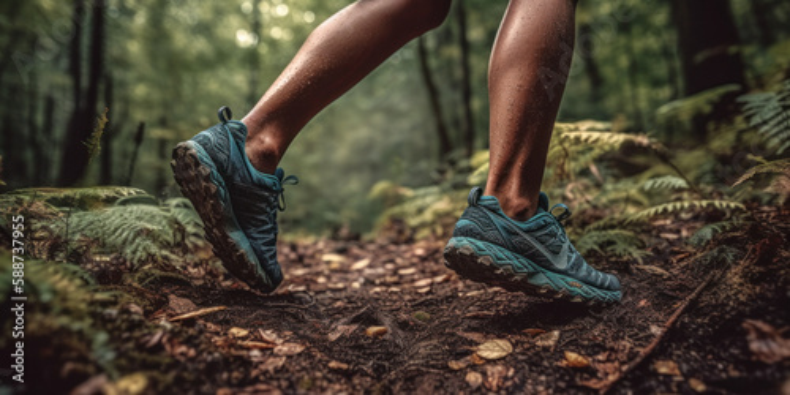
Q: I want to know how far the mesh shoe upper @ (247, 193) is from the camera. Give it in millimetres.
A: Around 712 millimetres.
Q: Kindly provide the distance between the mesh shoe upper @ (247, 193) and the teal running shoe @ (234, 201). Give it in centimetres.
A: Around 2.3 centimetres.
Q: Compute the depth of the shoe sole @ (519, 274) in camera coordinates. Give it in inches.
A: Around 24.9 inches.
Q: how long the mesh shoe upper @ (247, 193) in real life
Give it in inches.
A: Around 11.2 inches.
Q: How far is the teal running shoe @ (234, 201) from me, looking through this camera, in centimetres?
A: Around 70.6 centimetres.
